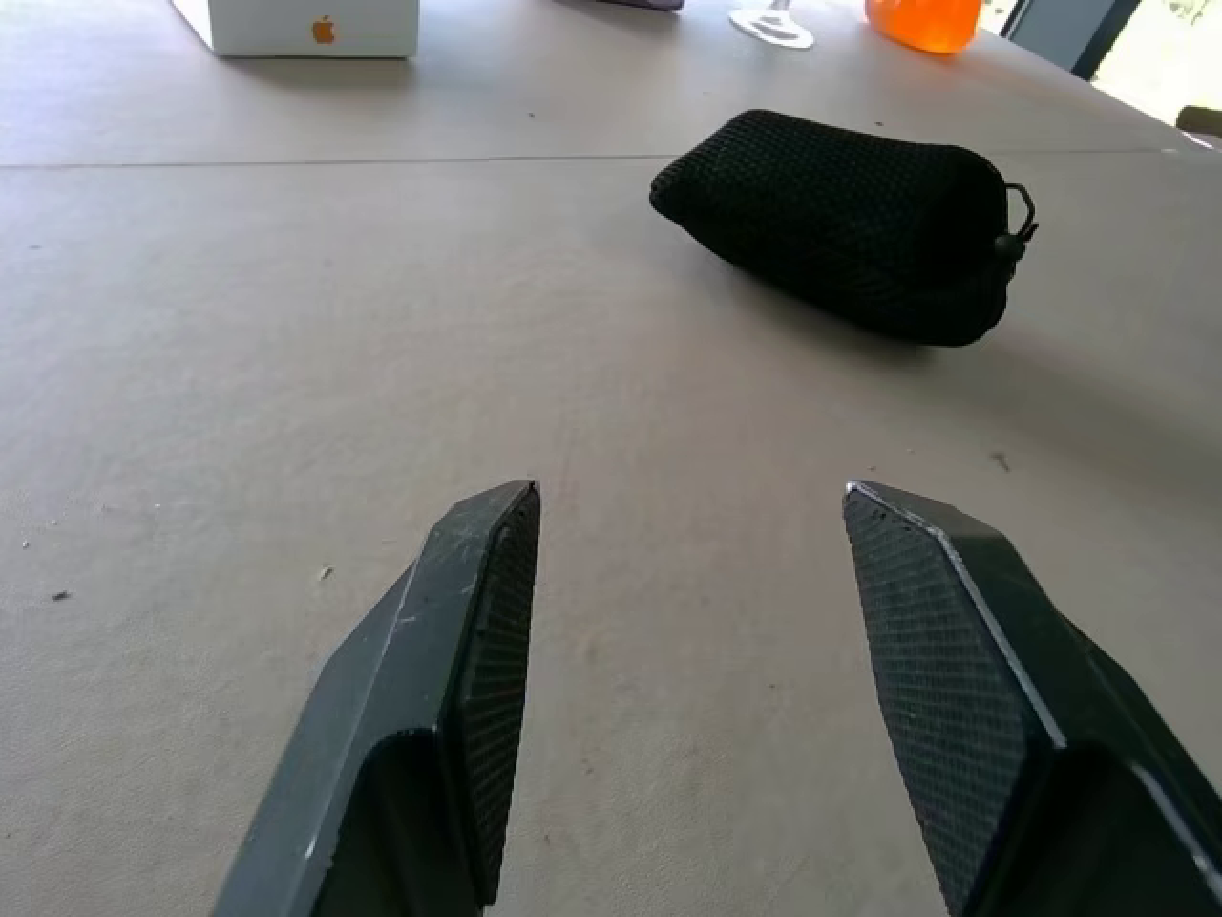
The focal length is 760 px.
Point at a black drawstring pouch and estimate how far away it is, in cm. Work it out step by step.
Location: (881, 230)
Edge pixels: (693, 150), (1011, 276)
Size in pixels = sqrt((1011 - 693)^2 + (276 - 150)^2) = 342 px
Physical size ≈ 11.5 cm
Distance = focal length * physical size / size in pixels = 760 * 11.5 / 342 = 25.6 cm
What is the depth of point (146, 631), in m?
0.14
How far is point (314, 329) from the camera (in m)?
0.20
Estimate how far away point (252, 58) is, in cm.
32.4
